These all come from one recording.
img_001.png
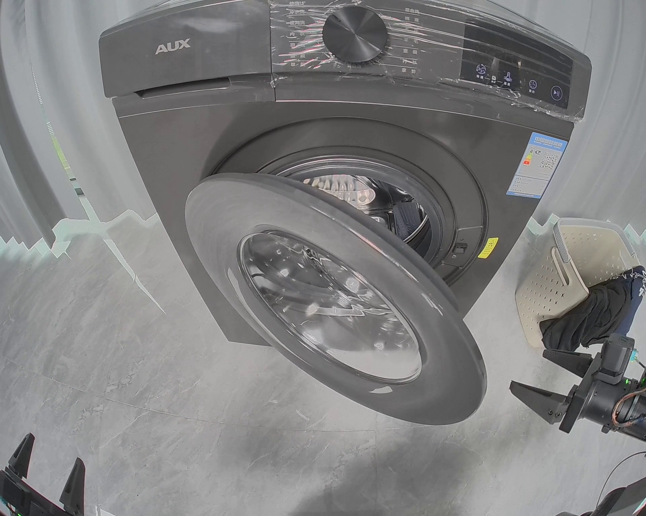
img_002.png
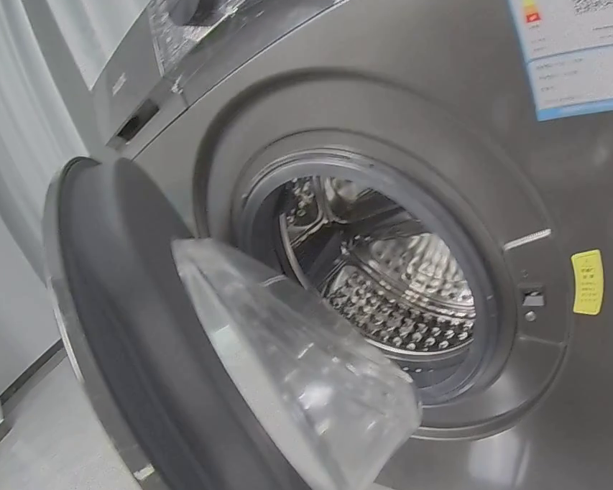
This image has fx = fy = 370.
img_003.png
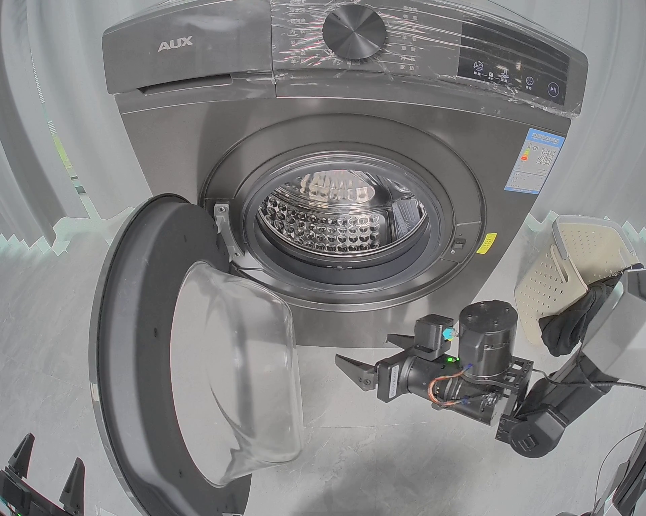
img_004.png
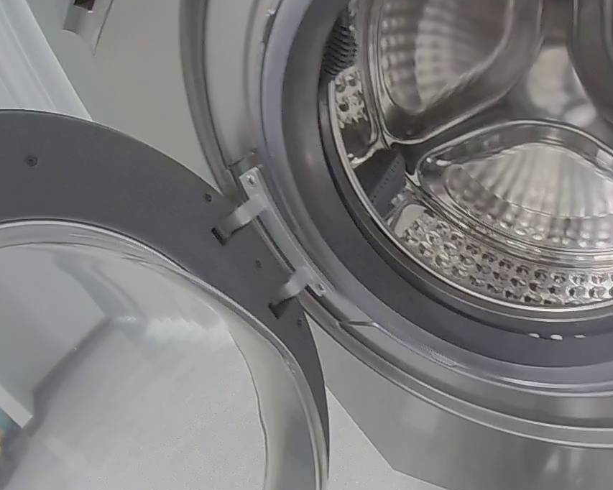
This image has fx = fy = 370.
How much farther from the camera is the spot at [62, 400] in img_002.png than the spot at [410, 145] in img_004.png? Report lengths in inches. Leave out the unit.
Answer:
56.0
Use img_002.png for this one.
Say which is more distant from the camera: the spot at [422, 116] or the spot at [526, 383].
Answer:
spot at [526, 383]
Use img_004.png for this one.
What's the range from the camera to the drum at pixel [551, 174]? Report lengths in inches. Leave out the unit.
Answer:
16.4
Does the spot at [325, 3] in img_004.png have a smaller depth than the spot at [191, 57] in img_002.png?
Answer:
Yes
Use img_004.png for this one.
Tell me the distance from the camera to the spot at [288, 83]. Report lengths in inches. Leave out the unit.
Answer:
9.6
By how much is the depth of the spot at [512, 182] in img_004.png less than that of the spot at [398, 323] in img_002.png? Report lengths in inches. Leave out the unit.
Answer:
4.8
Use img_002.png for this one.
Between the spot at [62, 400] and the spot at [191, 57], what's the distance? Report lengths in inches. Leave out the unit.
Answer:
92.9
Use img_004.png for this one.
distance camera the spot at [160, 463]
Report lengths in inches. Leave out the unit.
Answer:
39.8
